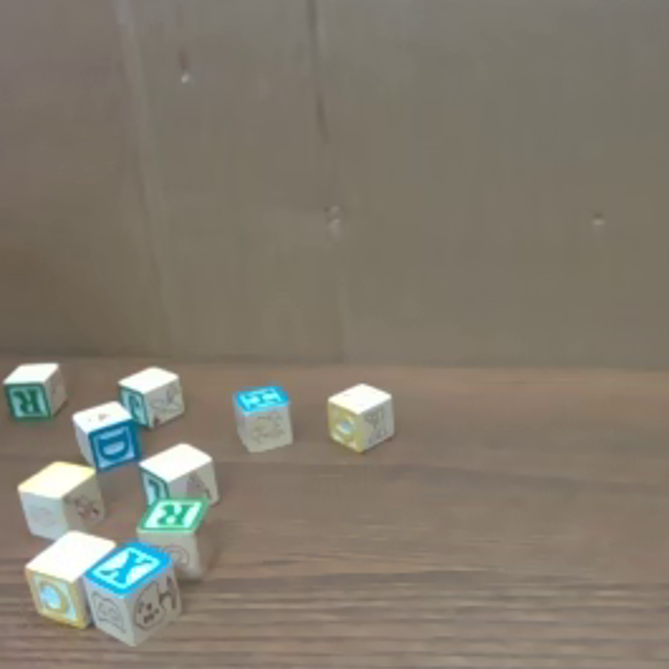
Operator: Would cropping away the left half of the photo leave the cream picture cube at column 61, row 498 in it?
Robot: No.
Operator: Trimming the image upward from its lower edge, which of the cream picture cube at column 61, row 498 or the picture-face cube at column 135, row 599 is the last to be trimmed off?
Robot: The cream picture cube.
